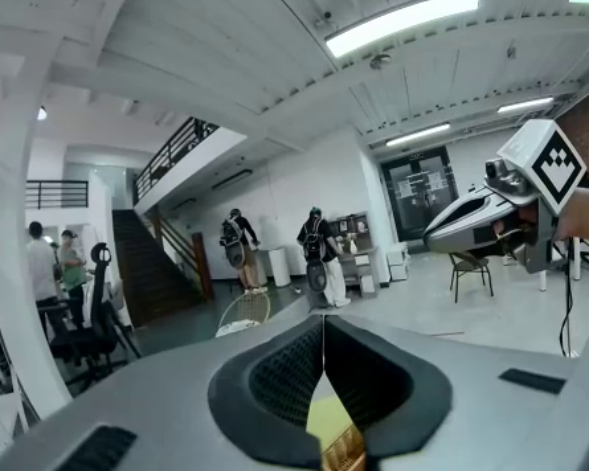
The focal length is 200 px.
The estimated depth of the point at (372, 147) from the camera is 413.0 cm.
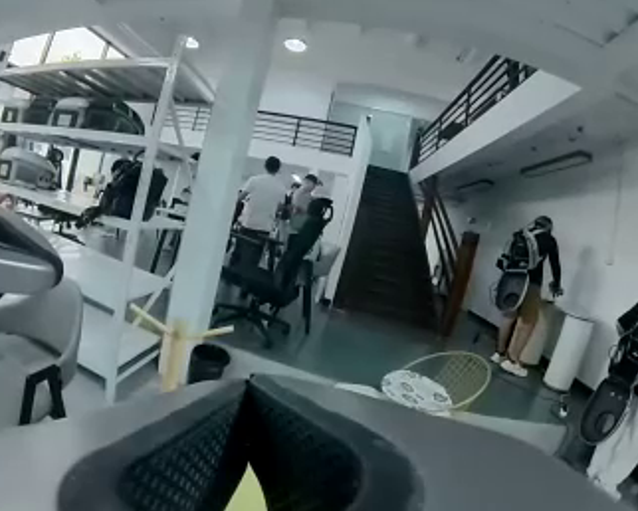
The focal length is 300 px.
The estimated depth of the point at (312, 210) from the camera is 207.4 cm.
